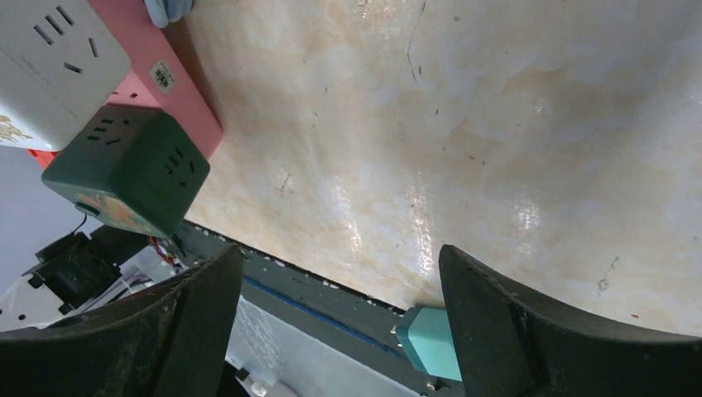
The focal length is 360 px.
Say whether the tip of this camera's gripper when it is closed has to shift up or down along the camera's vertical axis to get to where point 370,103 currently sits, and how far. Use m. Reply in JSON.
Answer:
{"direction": "up", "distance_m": 0.066}

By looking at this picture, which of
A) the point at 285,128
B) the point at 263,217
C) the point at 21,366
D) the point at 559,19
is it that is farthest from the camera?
the point at 263,217

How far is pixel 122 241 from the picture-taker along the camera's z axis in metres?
0.514

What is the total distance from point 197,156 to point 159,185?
35 mm

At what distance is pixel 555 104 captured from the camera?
123 mm

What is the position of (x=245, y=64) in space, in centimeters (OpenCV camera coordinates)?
(-6.0, -7.8, 20.2)

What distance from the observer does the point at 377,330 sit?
31.1 centimetres

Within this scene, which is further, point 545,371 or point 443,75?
point 443,75

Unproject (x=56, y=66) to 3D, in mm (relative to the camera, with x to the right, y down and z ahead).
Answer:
(-116, -53, 139)

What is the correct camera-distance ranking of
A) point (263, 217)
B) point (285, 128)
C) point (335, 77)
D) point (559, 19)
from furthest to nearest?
point (263, 217)
point (285, 128)
point (335, 77)
point (559, 19)

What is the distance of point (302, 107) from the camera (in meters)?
0.197

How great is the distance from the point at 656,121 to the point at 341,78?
0.397 ft

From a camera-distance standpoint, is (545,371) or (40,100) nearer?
(545,371)

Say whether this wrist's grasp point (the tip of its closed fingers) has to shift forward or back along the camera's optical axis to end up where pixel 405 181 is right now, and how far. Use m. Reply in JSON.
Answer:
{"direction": "forward", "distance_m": 0.038}

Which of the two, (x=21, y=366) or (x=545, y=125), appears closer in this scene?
(x=21, y=366)

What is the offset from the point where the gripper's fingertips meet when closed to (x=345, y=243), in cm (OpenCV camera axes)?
(0.0, 1.0, 10.9)

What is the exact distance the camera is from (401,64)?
0.484ft

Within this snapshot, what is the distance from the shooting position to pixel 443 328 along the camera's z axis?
21.9cm

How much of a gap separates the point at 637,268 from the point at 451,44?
116mm

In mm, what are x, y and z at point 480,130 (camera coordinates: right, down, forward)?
(53, -29, 145)

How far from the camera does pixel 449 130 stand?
15.4 centimetres

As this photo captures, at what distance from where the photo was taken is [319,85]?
18.0cm

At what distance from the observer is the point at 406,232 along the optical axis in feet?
0.695

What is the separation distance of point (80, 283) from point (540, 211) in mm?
542

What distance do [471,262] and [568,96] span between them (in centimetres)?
6.5

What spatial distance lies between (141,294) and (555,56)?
14.2 cm

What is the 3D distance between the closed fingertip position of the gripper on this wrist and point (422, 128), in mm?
65
